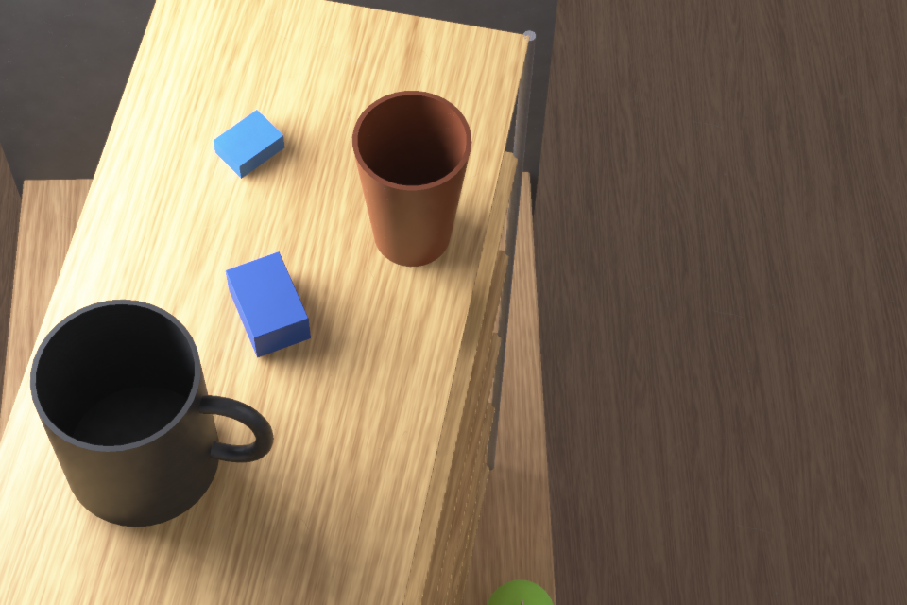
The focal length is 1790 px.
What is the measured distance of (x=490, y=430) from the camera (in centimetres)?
171.7

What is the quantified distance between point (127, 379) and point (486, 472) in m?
0.800

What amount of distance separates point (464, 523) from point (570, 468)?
1226 mm

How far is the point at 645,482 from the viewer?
110.90 inches

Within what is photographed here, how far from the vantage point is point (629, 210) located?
3.057m

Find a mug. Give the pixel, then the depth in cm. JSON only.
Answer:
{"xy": [129, 398], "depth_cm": 104.0}

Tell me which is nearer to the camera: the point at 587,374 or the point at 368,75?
the point at 368,75

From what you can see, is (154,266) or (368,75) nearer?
(154,266)

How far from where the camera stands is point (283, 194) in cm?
111.4

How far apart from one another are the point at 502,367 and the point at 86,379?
639mm

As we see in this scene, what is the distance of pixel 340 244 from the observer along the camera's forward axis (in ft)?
3.600

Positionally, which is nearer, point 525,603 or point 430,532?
point 430,532

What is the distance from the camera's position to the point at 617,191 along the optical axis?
3.075 metres

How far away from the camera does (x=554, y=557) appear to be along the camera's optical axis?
108.44 inches

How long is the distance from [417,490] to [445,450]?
0.547 feet

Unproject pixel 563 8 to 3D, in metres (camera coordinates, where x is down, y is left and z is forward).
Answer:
(-0.535, -0.201, 3.261)

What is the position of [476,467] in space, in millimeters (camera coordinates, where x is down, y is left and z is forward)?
(151, -21, 1640)

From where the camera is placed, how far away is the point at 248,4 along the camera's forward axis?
1.184 meters
